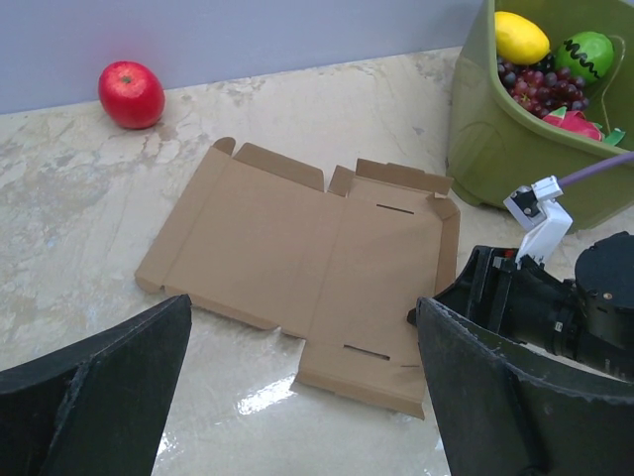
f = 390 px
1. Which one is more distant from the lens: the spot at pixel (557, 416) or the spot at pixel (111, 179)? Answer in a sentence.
The spot at pixel (111, 179) is more distant.
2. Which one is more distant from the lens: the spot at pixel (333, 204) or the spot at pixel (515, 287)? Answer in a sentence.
The spot at pixel (333, 204) is more distant.
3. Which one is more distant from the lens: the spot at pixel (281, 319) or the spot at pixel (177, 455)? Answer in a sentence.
The spot at pixel (281, 319) is more distant.
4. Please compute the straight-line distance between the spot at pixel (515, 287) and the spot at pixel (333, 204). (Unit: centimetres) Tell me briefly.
roughly 25 centimeters
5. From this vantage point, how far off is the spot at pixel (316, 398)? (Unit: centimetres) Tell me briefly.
38 centimeters.
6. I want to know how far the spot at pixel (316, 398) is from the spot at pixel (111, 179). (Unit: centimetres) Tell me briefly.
Roughly 35 centimeters in a straight line.
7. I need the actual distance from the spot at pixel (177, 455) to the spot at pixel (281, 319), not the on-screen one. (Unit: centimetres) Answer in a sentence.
It's about 16 centimeters.
